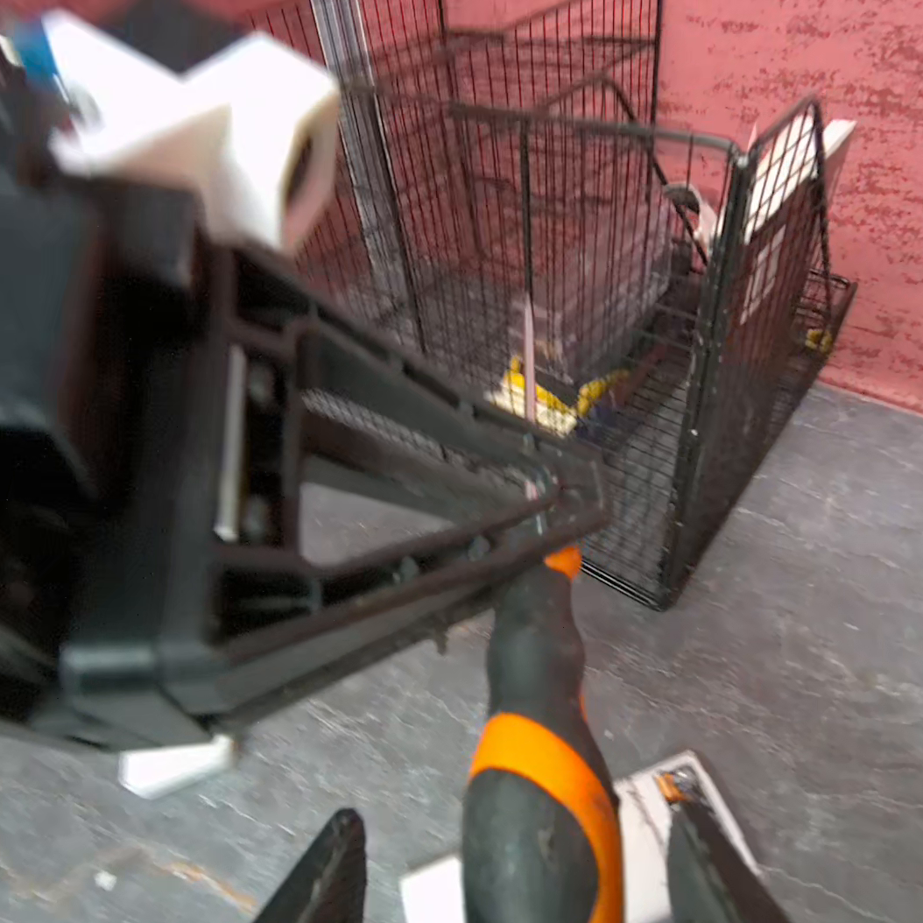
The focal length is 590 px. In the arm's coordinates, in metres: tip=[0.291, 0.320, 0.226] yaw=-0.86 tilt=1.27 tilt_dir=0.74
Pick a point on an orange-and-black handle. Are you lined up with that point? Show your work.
Orange-and-black handle: at (542, 868)
Going straight down, the gripper lands at: (500, 843)
Error right in the picture ≈ 0.006 m
Error up in the picture ≈ -0.007 m
Picture right, in the arm's axes = (cos(yaw), sin(yaw)) = (cos(-0.86), sin(-0.86)) = (0.652, -0.758)
Picture up, in the arm's axes = (-sin(yaw), cos(yaw)) = (0.758, 0.652)
Move = error right × picture right + error up × picture up = 0.006 × (0.652, -0.758) + (-0.007) × (0.758, 0.652) = (-0.001, -0.009) m
Target = tip + move = (0.291, 0.320) + (-0.001, -0.009) = (0.290, 0.311) m
Distance to move = √((-0.001)² + (-0.009)²) = 0.009 m
Lined up (within 0.02 m)? 0.009 < 0.02, so yes
